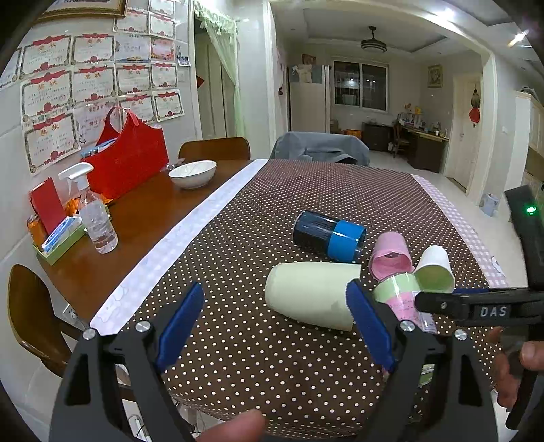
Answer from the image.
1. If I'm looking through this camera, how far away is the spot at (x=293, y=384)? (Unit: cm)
About 17cm
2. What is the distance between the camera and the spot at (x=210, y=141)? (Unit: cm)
About 105cm
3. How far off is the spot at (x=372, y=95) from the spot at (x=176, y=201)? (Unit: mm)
About 5184mm
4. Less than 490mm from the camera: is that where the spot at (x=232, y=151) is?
No
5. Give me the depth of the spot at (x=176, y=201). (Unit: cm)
About 56cm
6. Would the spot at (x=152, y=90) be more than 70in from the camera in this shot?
No
